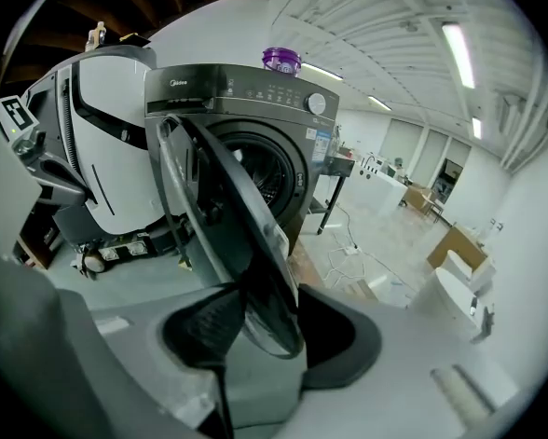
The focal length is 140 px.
Q1. Estimate depth: the dark grey washing machine located at (253, 102).
A1. 30.2 centimeters.

Q2. Camera distance of pixel (389, 253)?
A2. 140.2 centimeters.

Q3. Q: distance between the dark grey washing machine located at (253, 102) and pixel (355, 135)?
A3. 605.9 centimeters.

Q4. What's the 3D distance pixel (389, 253) to pixel (392, 132)?
A4. 493.3 centimeters.

Q5. Compare pixel (287, 144) with pixel (349, 248): which one is closer to the camera?
A5. Pixel (287, 144).

Q6. Need depth of pixel (392, 132) from the camera.
A6. 359.0 centimeters.

Q7. What's the distance to pixel (355, 135) from the camera position?
A7. 452.2 centimeters.

